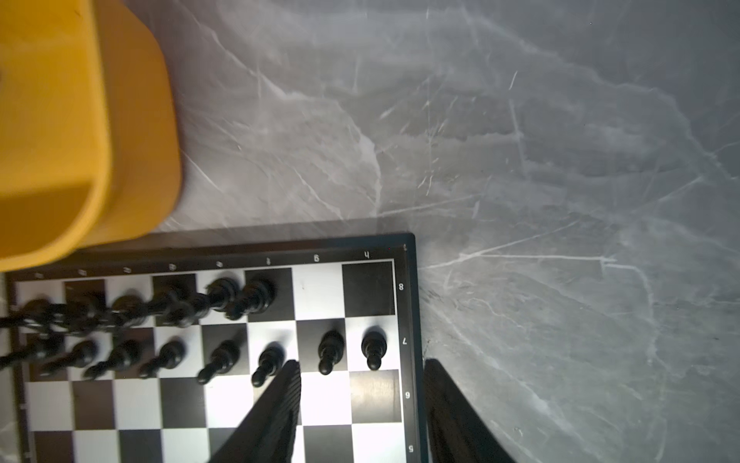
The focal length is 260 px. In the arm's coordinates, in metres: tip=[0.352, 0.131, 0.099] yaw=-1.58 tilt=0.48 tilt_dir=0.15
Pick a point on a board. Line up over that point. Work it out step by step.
Board: at (345, 282)
Going straight down, the gripper lands at: (367, 310)
Error right in the picture ≈ -0.014 m
Error up in the picture ≈ 0.017 m
Picture right, in the arm's axes = (cos(yaw), sin(yaw)) = (cos(-1.58), sin(-1.58)) = (-0.009, -1.000)
Picture up, in the arm's axes = (-sin(yaw), cos(yaw)) = (1.000, -0.009)
Move = error right × picture right + error up × picture up = -0.014 × (-0.009, -1.000) + 0.017 × (1.000, -0.009) = (0.017, 0.014) m
Target = tip + move = (0.352, 0.131) + (0.017, 0.014) = (0.369, 0.145) m
Length of the move = √(0.017² + 0.014²) = 0.022 m
Already lined up (within 0.02 m)? 0.022 ≥ 0.02, so no
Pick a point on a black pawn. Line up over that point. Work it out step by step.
Black pawn: at (332, 341)
Going straight down, the gripper lands at: (367, 310)
Error right in the picture ≈ -0.021 m
Error up in the picture ≈ -0.016 m
Picture right, in the arm's axes = (cos(yaw), sin(yaw)) = (cos(-1.58), sin(-1.58)) = (-0.009, -1.000)
Picture up, in the arm's axes = (-sin(yaw), cos(yaw)) = (1.000, -0.009)
Move = error right × picture right + error up × picture up = -0.021 × (-0.009, -1.000) + (-0.016) × (1.000, -0.009) = (-0.016, 0.021) m
Target = tip + move = (0.352, 0.131) + (-0.016, 0.021) = (0.336, 0.152) m
Length of the move = √((-0.016)² + 0.021²) = 0.026 m
Already lined up (within 0.02 m)? 0.026 ≥ 0.02, so no
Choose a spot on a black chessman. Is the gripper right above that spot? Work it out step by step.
Black chessman: at (170, 355)
Going straight down, the gripper lands at: (367, 310)
Error right in the picture ≈ -0.123 m
Error up in the picture ≈ -0.026 m
Picture right, in the arm's axes = (cos(yaw), sin(yaw)) = (cos(-1.58), sin(-1.58)) = (-0.009, -1.000)
Picture up, in the arm's axes = (-sin(yaw), cos(yaw)) = (1.000, -0.009)
Move = error right × picture right + error up × picture up = -0.123 × (-0.009, -1.000) + (-0.026) × (1.000, -0.009) = (-0.025, 0.123) m
Target = tip + move = (0.352, 0.131) + (-0.025, 0.123) = (0.327, 0.254) m
Length of the move = √((-0.025)² + 0.123²) = 0.126 m
Lined up (within 0.02 m)? 0.126 ≥ 0.02, so no
